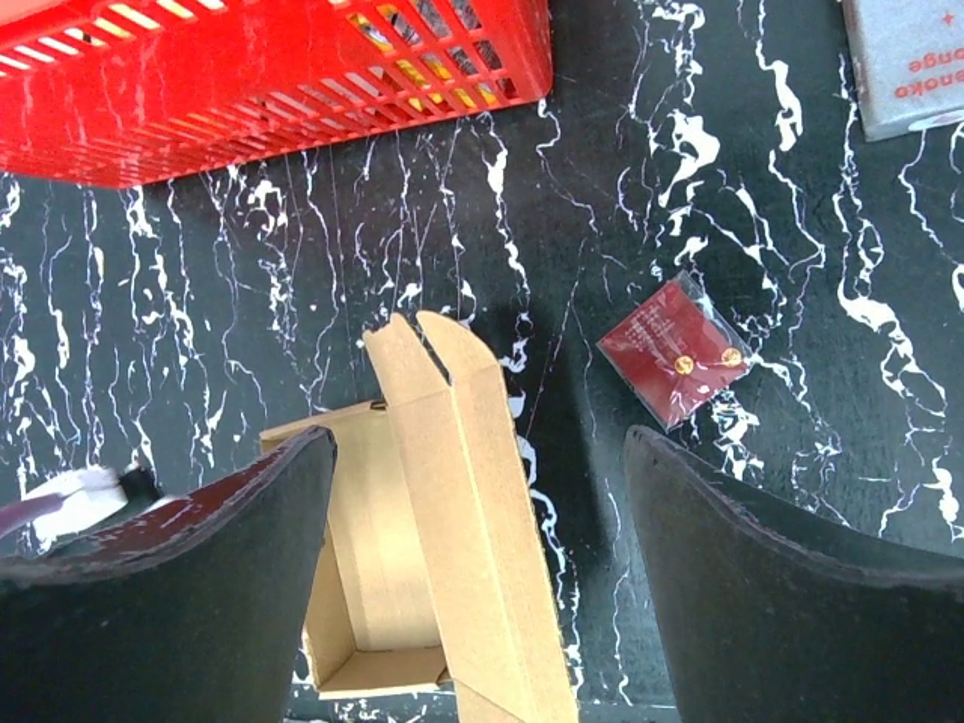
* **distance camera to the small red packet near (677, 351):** 36cm.
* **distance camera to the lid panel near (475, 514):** 29cm.
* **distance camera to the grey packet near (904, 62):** 30cm.
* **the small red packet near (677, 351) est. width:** 7cm.
